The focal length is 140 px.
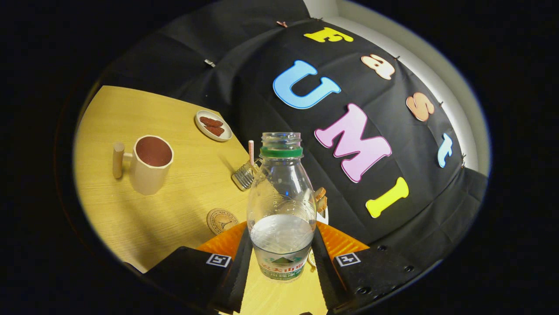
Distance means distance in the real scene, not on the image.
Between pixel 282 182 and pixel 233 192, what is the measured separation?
333 millimetres

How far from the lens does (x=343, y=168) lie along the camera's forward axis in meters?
0.63

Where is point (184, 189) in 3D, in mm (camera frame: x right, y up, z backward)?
(-220, -67, -263)

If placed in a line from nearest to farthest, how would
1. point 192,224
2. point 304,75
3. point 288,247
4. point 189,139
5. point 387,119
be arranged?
1. point 288,247
2. point 192,224
3. point 189,139
4. point 387,119
5. point 304,75

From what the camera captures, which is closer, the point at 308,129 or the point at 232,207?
the point at 232,207

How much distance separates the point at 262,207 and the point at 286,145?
0.05 meters

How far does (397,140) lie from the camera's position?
543 millimetres

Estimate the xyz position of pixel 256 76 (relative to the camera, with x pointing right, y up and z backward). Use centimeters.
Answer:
(-15.4, 58.4, -68.1)

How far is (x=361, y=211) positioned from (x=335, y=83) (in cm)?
76.5

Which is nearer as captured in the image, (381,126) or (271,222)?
(271,222)

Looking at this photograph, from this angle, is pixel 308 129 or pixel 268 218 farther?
pixel 308 129

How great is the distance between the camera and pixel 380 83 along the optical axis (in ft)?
1.70

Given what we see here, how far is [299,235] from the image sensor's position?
0.322 feet

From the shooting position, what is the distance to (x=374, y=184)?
598mm

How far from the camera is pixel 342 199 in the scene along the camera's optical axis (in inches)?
25.34

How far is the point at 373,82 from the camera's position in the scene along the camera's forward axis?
1.732 ft

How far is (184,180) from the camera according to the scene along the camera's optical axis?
28.3 cm

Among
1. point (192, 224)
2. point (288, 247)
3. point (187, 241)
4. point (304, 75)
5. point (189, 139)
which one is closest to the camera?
point (288, 247)

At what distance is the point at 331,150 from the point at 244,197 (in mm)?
448

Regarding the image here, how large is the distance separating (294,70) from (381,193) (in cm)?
87.5

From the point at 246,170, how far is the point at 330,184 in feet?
1.37

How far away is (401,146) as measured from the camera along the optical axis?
54.2 cm

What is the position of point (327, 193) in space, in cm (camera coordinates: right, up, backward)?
(21.8, -16.8, -65.7)
